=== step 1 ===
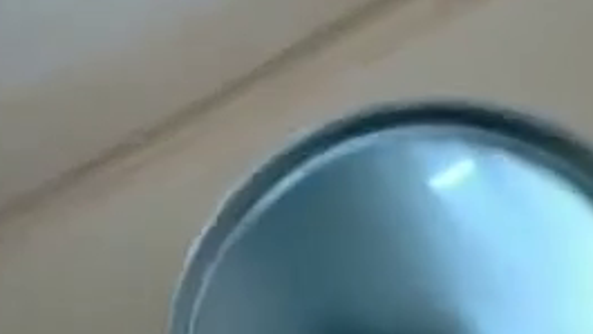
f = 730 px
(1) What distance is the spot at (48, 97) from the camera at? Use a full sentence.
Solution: From the lens, the spot at (48, 97) is about 8.4 in away.
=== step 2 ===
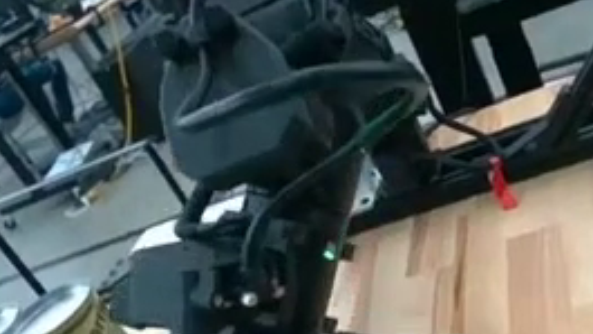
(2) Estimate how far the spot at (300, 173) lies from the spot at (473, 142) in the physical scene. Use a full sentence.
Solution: The distance of the spot at (473, 142) from the spot at (300, 173) is about 16.0 in.
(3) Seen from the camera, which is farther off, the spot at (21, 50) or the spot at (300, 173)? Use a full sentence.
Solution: Comparing the spot at (21, 50) with the spot at (300, 173), the object at greater depth is the spot at (21, 50).
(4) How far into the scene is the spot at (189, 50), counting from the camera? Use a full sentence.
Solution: The estimated depth of the spot at (189, 50) from the camera is 13.0 in.
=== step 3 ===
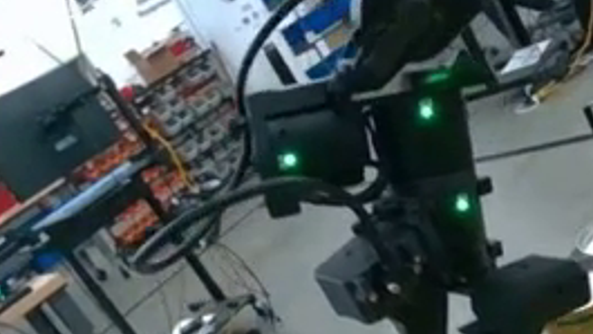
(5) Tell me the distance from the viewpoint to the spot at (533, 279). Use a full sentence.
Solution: From the lens, the spot at (533, 279) is about 15.1 in away.
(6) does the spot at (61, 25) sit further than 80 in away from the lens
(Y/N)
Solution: Y
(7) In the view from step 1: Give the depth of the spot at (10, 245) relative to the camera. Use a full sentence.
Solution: The spot at (10, 245) lies at roughly 7.9 in from the camera.
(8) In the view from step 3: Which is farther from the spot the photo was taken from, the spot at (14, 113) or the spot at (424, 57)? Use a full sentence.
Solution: Out of the spot at (14, 113) and the spot at (424, 57), the one further from the camera is the spot at (14, 113).
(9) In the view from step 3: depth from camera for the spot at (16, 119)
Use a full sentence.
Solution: The estimated depth of the spot at (16, 119) from the camera is 124.2 in.
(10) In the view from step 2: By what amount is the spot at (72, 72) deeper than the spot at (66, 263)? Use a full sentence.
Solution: Relative to the camera, the spot at (72, 72) is deeper than the spot at (66, 263) by 56.8 in.
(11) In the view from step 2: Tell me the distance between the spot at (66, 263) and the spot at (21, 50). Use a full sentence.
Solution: distance from the spot at (66, 263) to the spot at (21, 50) is roughly 59.4 in
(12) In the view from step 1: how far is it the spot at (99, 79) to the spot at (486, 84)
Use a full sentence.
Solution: distance from the spot at (99, 79) to the spot at (486, 84) is roughly 4.3 in
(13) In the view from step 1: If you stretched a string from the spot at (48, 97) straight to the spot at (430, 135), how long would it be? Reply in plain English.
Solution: Straight-line distance, the spot at (48, 97) to the spot at (430, 135): 5.8 in.
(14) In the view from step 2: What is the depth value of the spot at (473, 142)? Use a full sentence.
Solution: By my estimate, the spot at (473, 142) is 27.4 in from the camera.
